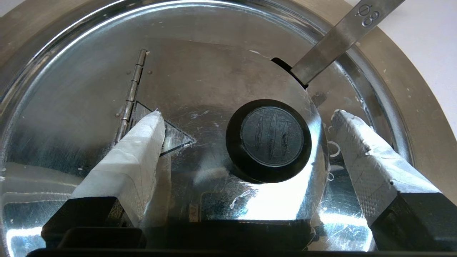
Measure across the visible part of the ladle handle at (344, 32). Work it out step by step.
Physical span ≈ 1.5 cm
Opposite edges: (337, 24), (354, 43)
Span in the image = √((354 - 337)² + (43 - 24)²) = 25 px
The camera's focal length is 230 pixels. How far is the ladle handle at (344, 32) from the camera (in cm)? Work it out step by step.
Distance from the camera = focal length × physical span / span in the image = 230 × 1.5 / 25 = 13.8 cm
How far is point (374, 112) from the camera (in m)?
0.147
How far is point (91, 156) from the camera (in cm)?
10.0
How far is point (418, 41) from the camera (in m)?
0.181
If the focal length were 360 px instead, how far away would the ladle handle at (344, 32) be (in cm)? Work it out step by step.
Distance from the camera = focal length × physical span / span in the image = 360 × 1.5 / 25 = 21.6 cm
